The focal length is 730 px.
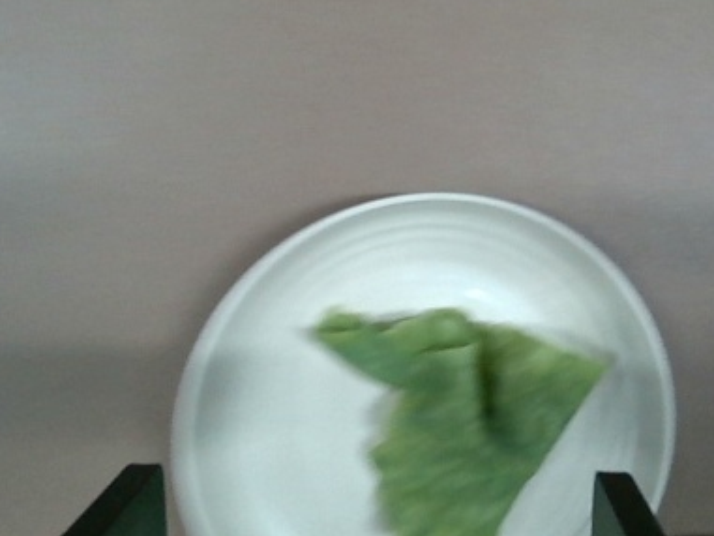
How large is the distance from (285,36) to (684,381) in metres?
0.230

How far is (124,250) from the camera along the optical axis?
0.990 ft

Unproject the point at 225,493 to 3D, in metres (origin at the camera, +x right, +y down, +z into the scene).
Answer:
(-0.051, 0.089, 0.299)

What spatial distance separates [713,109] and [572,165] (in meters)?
0.069

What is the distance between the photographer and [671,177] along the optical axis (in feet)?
1.004

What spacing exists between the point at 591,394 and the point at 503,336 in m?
0.048

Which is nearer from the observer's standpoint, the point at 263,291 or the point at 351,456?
the point at 263,291

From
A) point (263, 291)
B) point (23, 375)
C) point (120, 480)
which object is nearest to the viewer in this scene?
point (120, 480)

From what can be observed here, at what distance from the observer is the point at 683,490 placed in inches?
12.77

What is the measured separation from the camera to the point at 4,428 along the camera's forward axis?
309 millimetres

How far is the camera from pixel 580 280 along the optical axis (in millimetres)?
291

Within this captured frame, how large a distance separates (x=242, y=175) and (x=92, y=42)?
77 mm

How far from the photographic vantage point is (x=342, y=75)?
0.296 m

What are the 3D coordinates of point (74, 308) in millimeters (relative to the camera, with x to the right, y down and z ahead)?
(-113, 16, 304)

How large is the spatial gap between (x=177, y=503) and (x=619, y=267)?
8.40 inches

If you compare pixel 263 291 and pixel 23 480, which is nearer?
pixel 263 291

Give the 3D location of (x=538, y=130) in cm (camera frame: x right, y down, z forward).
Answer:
(7.8, -5.9, 30.1)

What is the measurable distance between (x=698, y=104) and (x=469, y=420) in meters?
0.169

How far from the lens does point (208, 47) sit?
0.960 ft

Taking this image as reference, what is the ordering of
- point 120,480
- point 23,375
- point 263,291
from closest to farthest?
point 120,480
point 263,291
point 23,375

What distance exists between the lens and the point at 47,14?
11.38 inches

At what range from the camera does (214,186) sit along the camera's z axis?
300 millimetres

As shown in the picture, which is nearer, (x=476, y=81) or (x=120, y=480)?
(x=120, y=480)
